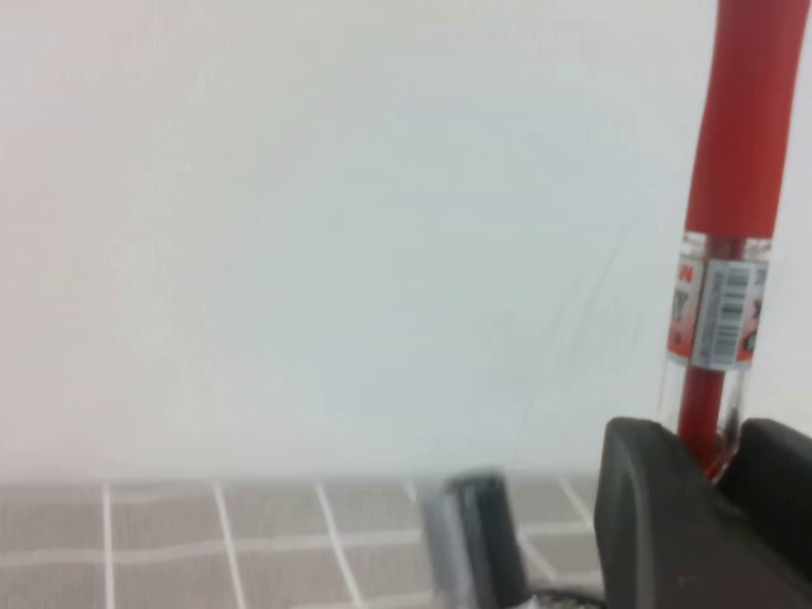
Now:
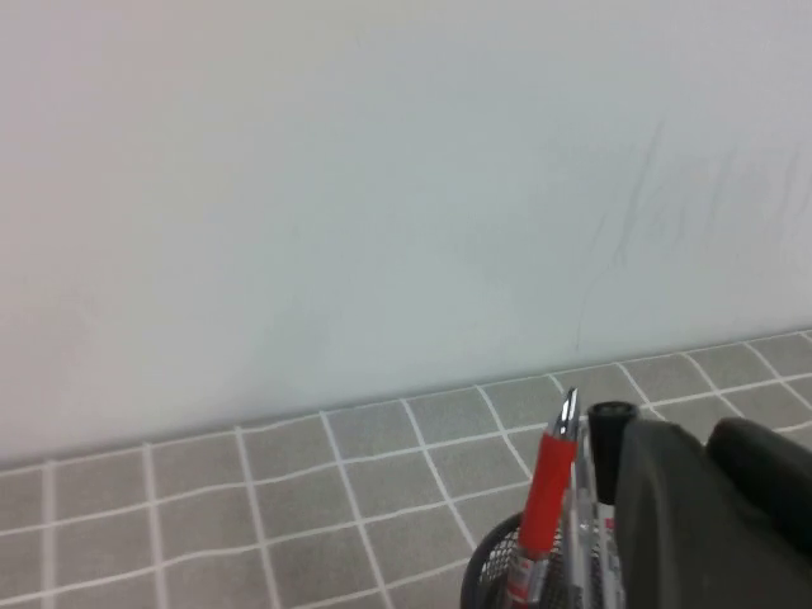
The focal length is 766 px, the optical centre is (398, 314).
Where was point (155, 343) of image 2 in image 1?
[29, 359]
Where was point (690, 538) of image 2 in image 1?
on the gripper
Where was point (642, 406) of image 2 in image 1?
[581, 522]
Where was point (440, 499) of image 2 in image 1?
[350, 598]
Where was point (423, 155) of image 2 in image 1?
[387, 185]
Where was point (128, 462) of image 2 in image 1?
out of view
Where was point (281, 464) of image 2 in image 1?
[157, 537]
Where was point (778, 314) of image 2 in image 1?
hidden
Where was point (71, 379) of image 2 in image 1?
out of view
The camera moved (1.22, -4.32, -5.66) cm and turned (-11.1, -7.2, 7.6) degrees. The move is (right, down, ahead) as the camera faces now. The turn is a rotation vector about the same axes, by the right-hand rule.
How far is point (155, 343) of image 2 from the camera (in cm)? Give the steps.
Same point in image 1: (29, 359)
Lens distortion: small
With the camera's turn undone = (29, 359) rotated by (11.1, 7.2, -7.6) degrees = (140, 252)
Shift in y = 252 - 343 = -91 px
Pixels from centre = 252 - 314 = -62 px
Depth = (focal length * move down - pixels from centre * move ahead) / shift = (766 * (-4.32) - (-62) * (-5.66)) / (-91) = (-3309.12 - 350.92) / (-91) = -3660.04 / (-91) = 40.2 cm
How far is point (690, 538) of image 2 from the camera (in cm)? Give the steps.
Same point in image 1: it moves with the camera, so can't triangulate
Estimated depth ~ 7.4 cm
